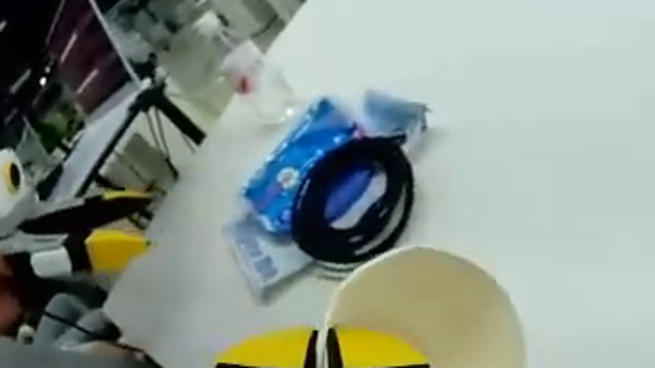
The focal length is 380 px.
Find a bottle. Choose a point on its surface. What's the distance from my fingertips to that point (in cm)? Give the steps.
Where the fingertips would meet: pixel (344, 301), depth ≈ 12.8 cm
Bottle: pixel (250, 72), depth ≈ 47.5 cm
Ahead = object depth − fingertip depth = 47.5 − 12.8 = 34.7 cm
Right of the fingertips ≈ -9.1 cm
Down from the fingertips ≈ -15.1 cm
Total distance = √(ahead² + right² + down²) = √(34.7² + (-9.1)² + (-15.1)²) = 38.9 cm
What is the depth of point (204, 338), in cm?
31.7
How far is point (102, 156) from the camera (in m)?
0.534
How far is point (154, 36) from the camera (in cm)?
475.3
